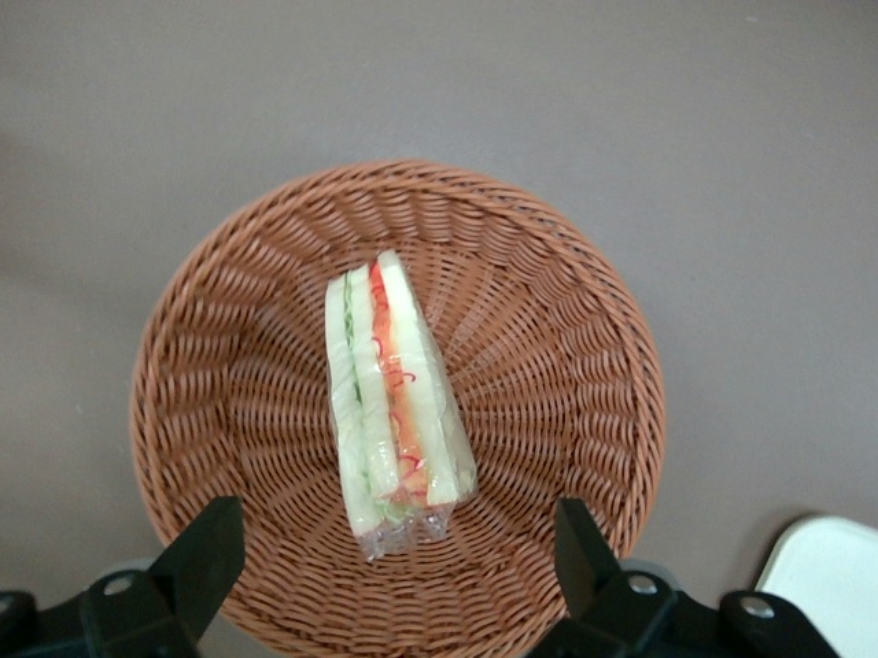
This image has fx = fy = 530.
Prompt: L/R offset to the basket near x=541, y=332 from the tips in centimeters? Roughly is fine.
Response: 7 centimetres right

Prompt: Does the TCP fall short of the basket after 8 centimetres along its heading? Return a boolean.
Response: True

